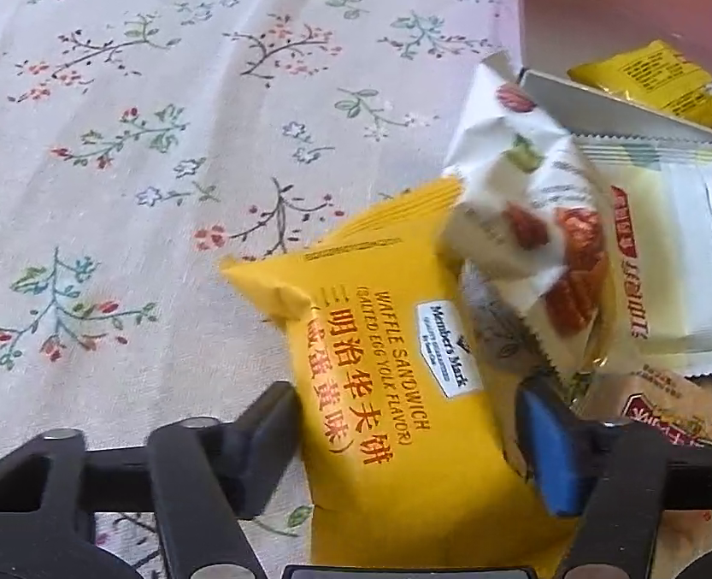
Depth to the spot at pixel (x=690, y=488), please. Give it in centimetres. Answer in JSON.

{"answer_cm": 8.4}

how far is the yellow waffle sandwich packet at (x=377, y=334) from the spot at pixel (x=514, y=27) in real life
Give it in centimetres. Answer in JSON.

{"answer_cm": 15.9}

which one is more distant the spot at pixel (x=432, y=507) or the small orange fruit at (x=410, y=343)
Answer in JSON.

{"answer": null}

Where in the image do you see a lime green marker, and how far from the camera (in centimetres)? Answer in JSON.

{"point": null, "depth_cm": null}

